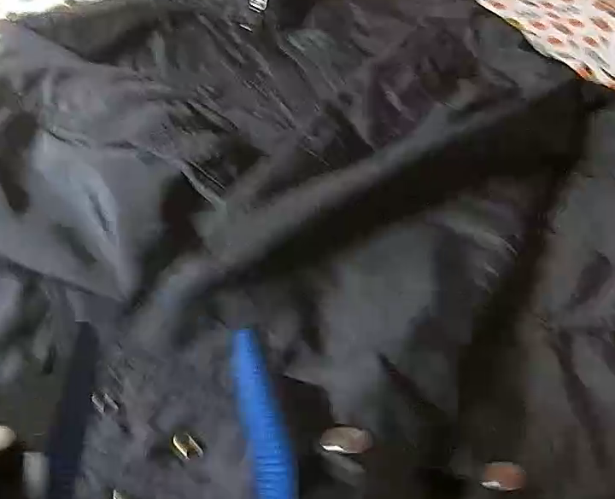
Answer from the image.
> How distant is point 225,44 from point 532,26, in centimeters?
39.4 cm
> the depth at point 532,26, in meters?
0.561 m
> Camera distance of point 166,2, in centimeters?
44.5 cm
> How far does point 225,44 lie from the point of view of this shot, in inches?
16.2 in
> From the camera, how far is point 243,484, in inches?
7.2 in
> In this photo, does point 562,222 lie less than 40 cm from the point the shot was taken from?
Yes
